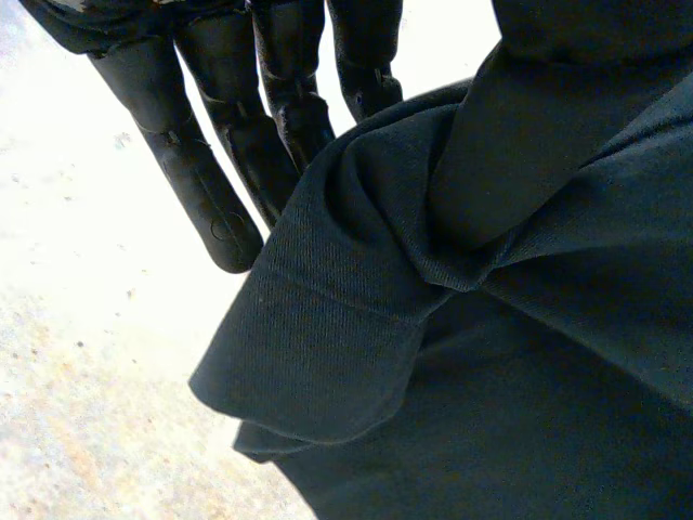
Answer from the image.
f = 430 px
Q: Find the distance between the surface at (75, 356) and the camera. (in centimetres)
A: 63.4 cm.
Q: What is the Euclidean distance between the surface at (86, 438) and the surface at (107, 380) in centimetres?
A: 8.0 cm.
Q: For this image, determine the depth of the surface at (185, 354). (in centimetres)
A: 65.6 cm.
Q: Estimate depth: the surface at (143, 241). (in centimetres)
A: 72.0 cm.
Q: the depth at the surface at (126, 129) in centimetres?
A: 79.9 cm.
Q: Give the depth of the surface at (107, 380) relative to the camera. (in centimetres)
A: 62.7 cm.
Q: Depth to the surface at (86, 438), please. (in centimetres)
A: 59.5 cm.
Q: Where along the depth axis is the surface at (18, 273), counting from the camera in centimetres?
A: 67.1 cm.
